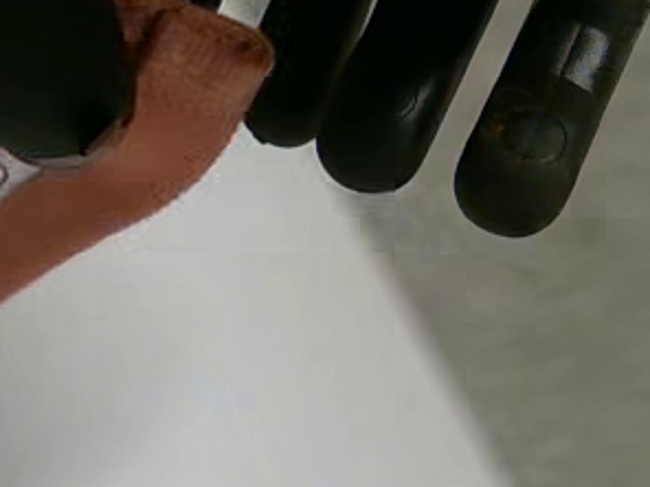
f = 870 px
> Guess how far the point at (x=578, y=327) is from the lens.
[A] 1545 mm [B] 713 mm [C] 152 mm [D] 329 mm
B
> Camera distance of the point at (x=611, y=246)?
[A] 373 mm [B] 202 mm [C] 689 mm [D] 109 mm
C
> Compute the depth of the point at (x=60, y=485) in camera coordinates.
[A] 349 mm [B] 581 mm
A
